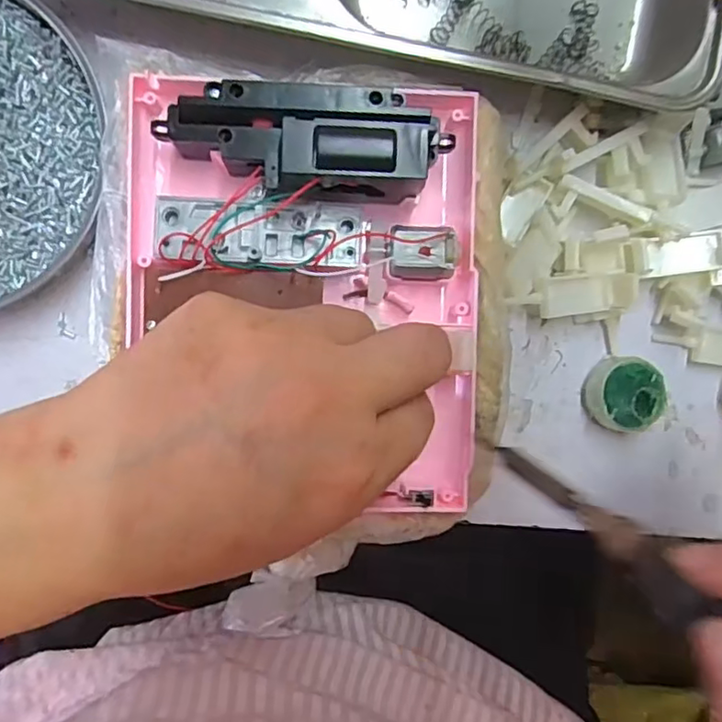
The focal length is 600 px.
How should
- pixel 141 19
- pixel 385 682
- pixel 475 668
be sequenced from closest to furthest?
pixel 141 19 → pixel 385 682 → pixel 475 668

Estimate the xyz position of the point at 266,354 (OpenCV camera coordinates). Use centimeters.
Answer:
(-2.5, -0.2, 15.7)

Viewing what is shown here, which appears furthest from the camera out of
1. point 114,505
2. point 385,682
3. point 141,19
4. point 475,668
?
point 475,668

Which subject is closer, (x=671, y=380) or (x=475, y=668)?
(x=671, y=380)

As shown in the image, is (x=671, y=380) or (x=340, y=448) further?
(x=671, y=380)

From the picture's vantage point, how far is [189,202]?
0.742ft

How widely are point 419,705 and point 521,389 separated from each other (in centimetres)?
15.9

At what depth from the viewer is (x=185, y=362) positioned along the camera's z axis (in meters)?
0.16

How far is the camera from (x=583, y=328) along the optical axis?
28.1cm

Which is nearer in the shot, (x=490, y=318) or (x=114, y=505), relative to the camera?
(x=114, y=505)

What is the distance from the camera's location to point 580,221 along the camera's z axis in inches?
10.98

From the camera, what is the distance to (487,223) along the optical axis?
234 millimetres

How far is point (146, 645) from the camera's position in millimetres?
303

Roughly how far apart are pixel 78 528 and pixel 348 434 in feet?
0.23

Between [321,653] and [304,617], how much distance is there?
0.104 ft

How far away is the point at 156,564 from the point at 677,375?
0.818 ft

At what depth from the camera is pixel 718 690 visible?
0.14 meters

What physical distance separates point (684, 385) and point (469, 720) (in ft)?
0.63

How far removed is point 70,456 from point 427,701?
22.0cm

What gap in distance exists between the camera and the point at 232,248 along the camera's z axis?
0.23 m

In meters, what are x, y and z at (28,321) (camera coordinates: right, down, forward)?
(-0.145, -0.017, 0.261)

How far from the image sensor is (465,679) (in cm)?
31.8

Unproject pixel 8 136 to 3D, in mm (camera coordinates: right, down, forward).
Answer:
(-144, -92, 245)
